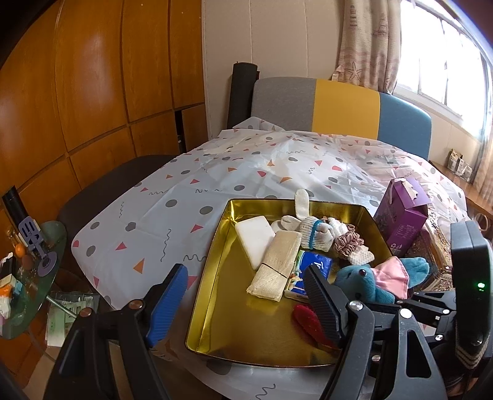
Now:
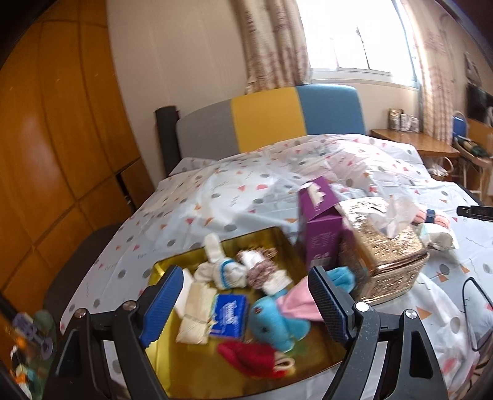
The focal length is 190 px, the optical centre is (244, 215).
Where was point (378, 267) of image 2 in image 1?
[446, 267]
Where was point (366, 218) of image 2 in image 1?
[438, 227]
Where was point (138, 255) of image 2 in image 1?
[196, 190]
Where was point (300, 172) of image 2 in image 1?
[367, 171]
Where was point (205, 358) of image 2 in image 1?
[269, 318]
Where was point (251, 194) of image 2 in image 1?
[327, 171]
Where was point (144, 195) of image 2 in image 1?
[197, 140]
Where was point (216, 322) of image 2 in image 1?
[300, 279]
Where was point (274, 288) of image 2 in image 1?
[359, 260]
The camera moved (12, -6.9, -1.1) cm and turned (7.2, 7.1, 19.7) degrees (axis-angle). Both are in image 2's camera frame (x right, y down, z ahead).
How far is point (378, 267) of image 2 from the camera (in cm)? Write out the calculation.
In image 1: (446, 267)
Lens distortion: too large to triangulate
Estimated depth ≈ 18.8 cm
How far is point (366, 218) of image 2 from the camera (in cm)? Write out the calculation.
In image 1: (438, 227)
Lens distortion: too large to triangulate
Estimated depth ≈ 25.5 cm
